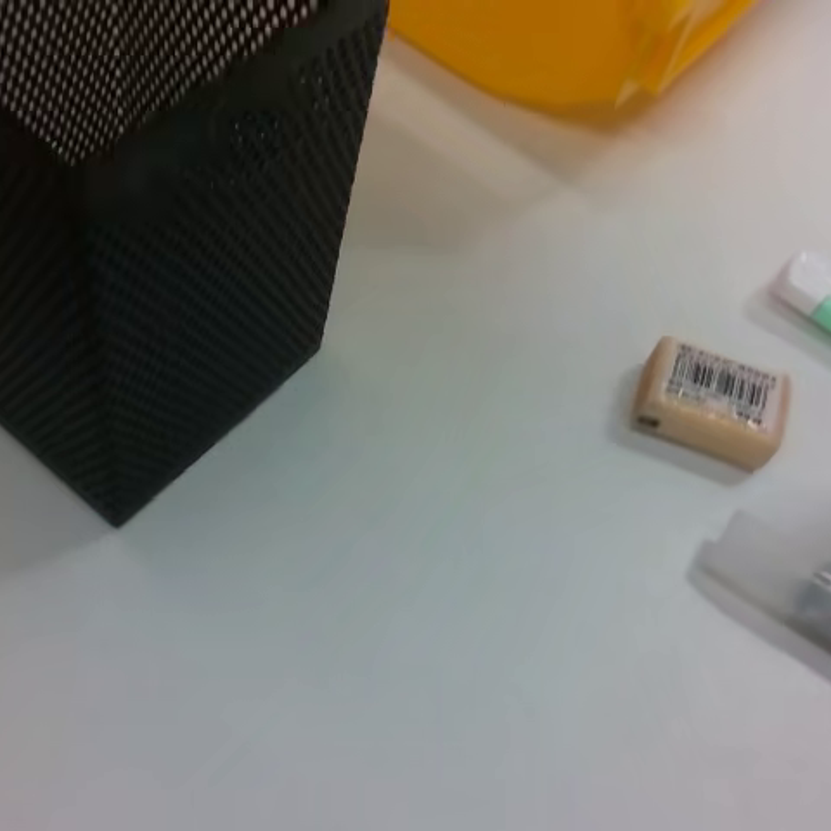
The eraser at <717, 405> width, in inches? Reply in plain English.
The eraser at <717, 405> has a width of 0.9in.
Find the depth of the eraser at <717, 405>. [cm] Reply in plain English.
The estimated depth of the eraser at <717, 405> from the camera is 25.2cm.
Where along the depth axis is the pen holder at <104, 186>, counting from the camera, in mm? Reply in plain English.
From where the picture was taken, the pen holder at <104, 186> is about 150mm away.
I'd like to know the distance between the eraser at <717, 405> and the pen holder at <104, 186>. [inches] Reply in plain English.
The Euclidean distance from the eraser at <717, 405> to the pen holder at <104, 186> measures 6.6in.
